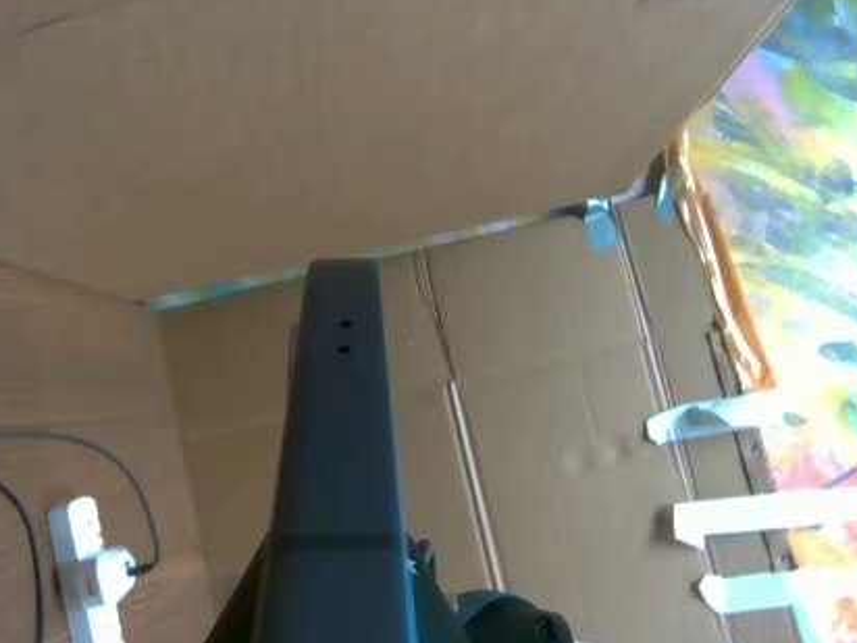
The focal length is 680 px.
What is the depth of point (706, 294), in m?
1.01
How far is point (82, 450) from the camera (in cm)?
77.5
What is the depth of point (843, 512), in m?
0.96
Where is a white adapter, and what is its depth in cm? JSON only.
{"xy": [96, 581], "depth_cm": 65.0}
